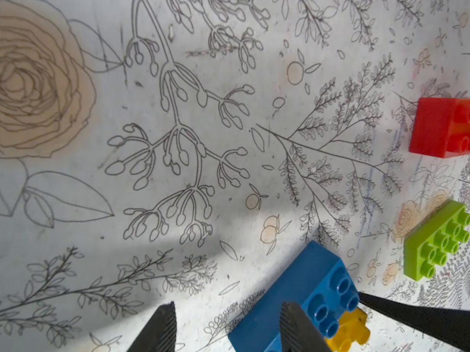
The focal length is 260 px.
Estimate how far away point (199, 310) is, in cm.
11.5
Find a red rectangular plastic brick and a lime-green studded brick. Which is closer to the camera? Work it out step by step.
Red rectangular plastic brick: at (452, 122), depth: about 14.2 cm
Lime-green studded brick: at (439, 237), depth: about 18.5 cm
Compare the depths: 14.2 < 18.5
Answer: red rectangular plastic brick
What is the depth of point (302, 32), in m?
0.11
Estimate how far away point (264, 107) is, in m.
0.11
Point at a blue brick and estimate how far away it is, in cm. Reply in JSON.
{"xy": [315, 283], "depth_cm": 12.1}
